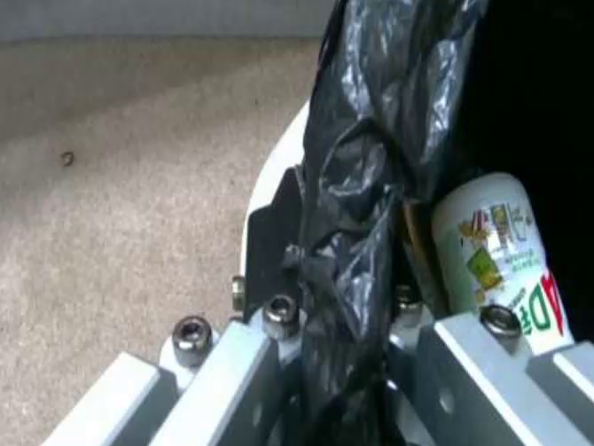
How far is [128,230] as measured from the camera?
1.414 feet

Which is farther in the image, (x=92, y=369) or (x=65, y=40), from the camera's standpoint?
(x=65, y=40)

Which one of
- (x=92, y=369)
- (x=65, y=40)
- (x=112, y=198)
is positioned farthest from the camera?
(x=65, y=40)

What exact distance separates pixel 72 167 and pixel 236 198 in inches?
7.55

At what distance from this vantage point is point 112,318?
398 millimetres

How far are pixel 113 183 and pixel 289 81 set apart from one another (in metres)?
0.216

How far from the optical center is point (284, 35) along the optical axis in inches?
20.09

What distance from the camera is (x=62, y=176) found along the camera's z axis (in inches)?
17.97

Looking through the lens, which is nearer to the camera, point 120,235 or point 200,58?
point 120,235

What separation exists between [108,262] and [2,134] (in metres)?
0.205

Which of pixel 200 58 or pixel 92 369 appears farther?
pixel 200 58

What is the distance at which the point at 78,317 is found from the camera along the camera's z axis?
0.398 metres

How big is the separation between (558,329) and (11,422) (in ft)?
1.374

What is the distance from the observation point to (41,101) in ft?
1.624

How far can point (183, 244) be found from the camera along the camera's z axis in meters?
0.424

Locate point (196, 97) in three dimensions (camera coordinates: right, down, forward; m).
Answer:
(-0.118, -0.110, 0.491)

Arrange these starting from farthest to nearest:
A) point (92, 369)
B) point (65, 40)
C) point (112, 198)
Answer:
point (65, 40) > point (112, 198) > point (92, 369)

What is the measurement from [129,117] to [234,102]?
123mm

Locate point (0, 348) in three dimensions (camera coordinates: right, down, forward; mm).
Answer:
(-285, 91, 388)

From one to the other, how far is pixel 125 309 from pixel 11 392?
11.7cm

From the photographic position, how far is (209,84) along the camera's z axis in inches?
19.56

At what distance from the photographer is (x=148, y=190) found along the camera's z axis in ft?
1.469

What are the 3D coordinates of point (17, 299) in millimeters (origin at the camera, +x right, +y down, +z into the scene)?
(-280, 58, 405)
